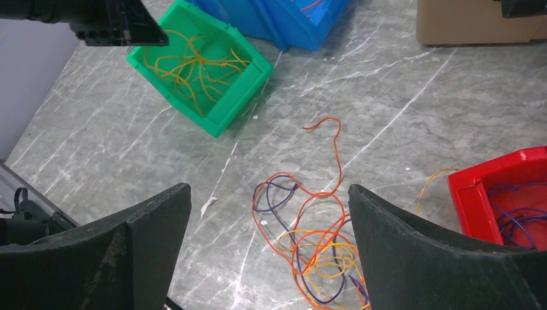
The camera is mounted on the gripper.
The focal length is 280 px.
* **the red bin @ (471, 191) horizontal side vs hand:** right
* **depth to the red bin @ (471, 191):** 23.3cm
